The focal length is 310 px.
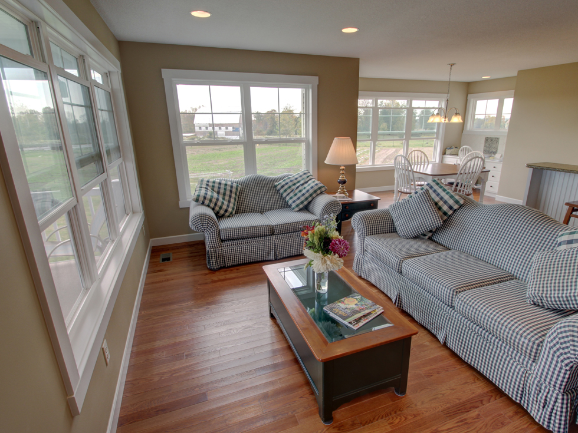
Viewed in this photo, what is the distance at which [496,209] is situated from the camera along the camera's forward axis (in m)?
2.51

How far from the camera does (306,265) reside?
7.06 feet

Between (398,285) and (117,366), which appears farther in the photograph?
(398,285)

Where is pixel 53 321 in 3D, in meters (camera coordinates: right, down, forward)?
(-0.84, 0.37, 1.12)

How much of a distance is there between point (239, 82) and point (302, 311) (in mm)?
3128

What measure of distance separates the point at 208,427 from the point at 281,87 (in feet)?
12.5

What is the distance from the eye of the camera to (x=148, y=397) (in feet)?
6.01

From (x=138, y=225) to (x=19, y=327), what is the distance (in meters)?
2.43

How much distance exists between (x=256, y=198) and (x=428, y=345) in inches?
100

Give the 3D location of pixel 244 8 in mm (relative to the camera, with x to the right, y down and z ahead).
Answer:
(-348, -1635, 2439)

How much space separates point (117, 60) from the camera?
320 centimetres

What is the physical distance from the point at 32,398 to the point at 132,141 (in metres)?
3.13

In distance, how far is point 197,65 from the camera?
3681mm

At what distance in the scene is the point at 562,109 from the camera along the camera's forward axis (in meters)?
4.88

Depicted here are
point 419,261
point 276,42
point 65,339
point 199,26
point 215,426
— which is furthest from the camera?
point 276,42

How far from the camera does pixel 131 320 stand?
2.43m

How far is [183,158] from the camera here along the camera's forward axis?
394 cm

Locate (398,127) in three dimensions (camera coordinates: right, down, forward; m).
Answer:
(2.43, -1.98, 6.83)

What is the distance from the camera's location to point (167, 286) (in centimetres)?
307

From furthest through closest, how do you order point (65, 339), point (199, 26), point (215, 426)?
point (199, 26) > point (215, 426) > point (65, 339)

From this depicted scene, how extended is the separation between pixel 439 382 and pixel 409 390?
208 millimetres

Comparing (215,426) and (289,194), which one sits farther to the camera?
(289,194)

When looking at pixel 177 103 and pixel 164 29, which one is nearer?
pixel 164 29
